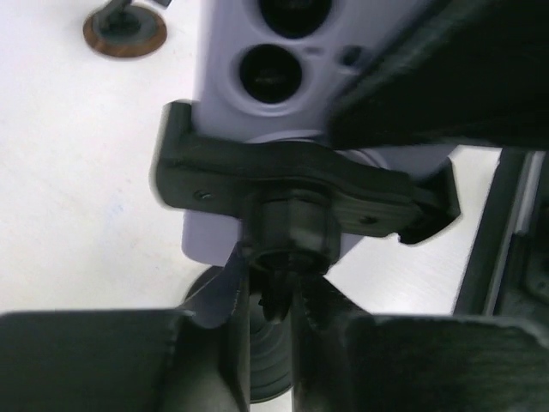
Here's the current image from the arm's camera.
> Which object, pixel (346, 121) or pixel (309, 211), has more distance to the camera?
pixel (309, 211)
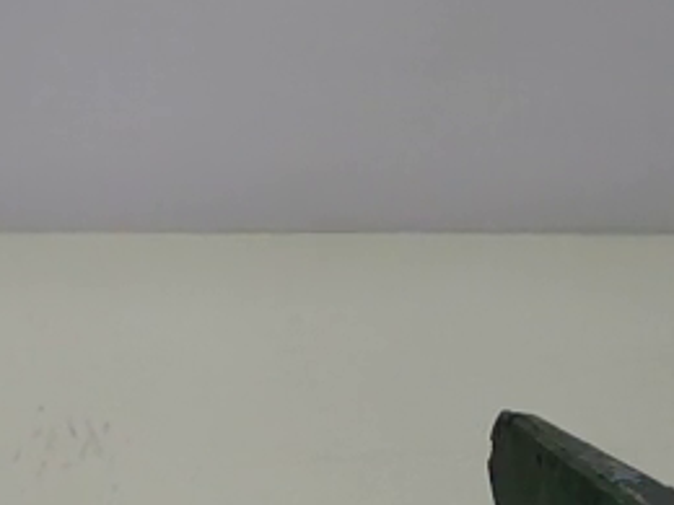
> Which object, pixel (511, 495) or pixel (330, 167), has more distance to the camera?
pixel (330, 167)
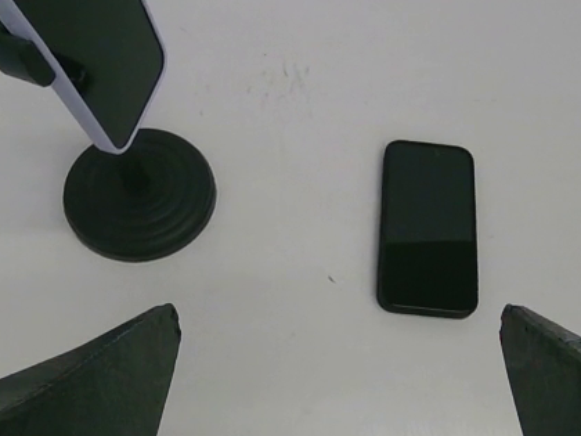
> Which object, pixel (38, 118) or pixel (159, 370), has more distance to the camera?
pixel (38, 118)
